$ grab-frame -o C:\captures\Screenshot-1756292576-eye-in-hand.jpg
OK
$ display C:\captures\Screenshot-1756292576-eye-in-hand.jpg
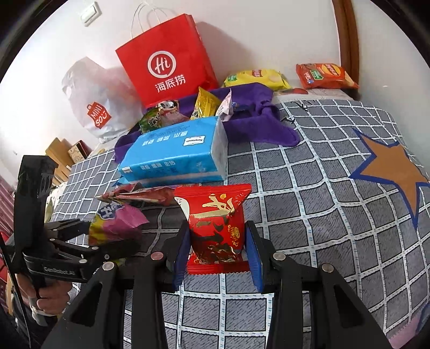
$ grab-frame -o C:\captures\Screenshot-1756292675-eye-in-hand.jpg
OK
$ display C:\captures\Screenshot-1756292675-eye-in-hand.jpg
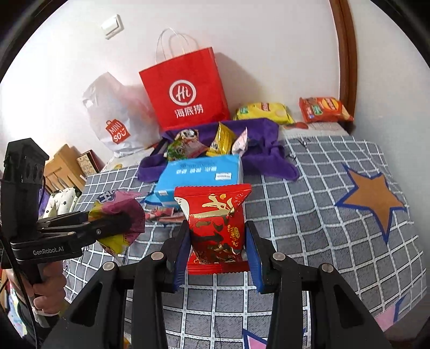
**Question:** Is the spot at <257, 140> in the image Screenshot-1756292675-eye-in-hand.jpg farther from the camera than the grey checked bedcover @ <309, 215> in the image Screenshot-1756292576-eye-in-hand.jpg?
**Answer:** Yes.

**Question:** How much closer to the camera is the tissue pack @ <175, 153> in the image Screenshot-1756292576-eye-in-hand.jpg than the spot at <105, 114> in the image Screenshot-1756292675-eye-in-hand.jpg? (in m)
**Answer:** 0.237 m.

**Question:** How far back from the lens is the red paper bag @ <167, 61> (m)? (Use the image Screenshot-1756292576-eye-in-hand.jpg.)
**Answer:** 0.340 m.

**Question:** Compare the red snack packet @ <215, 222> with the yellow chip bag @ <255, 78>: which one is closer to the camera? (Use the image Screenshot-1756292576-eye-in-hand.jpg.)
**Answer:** The red snack packet.

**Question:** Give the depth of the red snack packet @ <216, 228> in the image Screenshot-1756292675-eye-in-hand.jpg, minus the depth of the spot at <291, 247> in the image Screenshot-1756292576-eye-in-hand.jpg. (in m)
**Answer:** -0.031 m.

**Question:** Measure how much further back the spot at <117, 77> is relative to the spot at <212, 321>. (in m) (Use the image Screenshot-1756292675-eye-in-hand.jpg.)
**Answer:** 0.304 m.

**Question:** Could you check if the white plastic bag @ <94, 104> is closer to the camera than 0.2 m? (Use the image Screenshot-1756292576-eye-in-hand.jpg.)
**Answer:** No.

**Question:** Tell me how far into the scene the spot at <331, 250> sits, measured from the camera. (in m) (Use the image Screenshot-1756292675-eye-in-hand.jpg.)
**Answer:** 0.179 m.

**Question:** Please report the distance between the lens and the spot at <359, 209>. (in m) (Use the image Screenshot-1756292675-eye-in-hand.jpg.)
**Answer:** 0.211 m.

